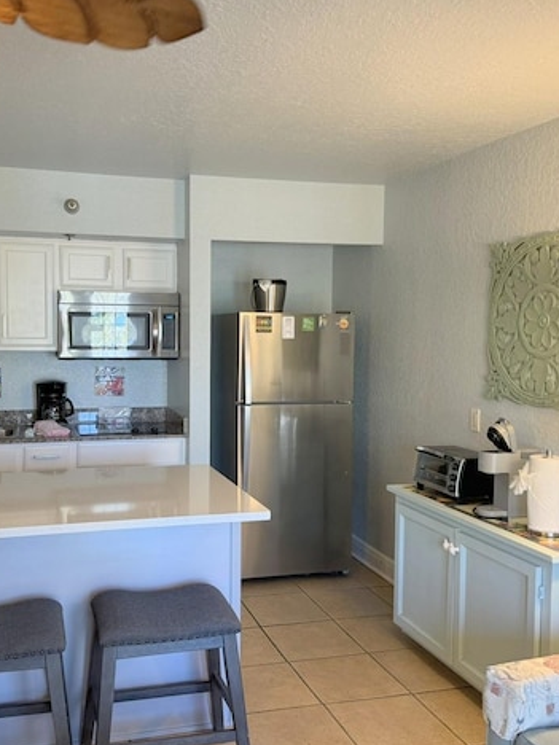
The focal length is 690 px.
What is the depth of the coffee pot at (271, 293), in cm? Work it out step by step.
Endpoints: (251, 295), (286, 295)
True size ≈ 20.9 cm
Size in pixels = 286 − 251 = 35 px
Distance = focal length × true size ÷ size in pixels = 690 × 20.9 ÷ 35 = 412.0 cm
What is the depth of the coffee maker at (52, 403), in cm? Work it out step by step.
Endpoints: (56, 379), (57, 422)
True size ≈ 28.1 cm
Size in pixels = √((57 − 56)² + (422 − 379)²) = 43 px
Distance = focal length × true size ÷ size in pixels = 690 × 28.1 ÷ 43 = 450.9 cm
